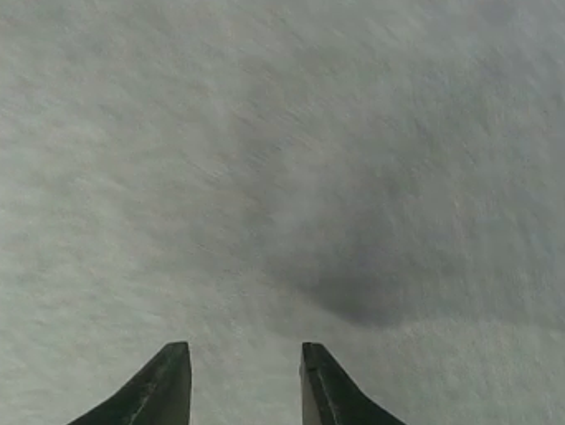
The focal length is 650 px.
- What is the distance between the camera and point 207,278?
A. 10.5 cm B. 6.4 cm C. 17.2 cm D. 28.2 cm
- C
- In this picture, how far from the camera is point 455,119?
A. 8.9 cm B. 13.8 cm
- B
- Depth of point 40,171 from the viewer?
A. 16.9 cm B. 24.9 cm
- A
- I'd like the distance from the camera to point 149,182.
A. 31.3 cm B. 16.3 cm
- B
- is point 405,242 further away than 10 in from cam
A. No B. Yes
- A
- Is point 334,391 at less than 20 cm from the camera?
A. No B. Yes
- B
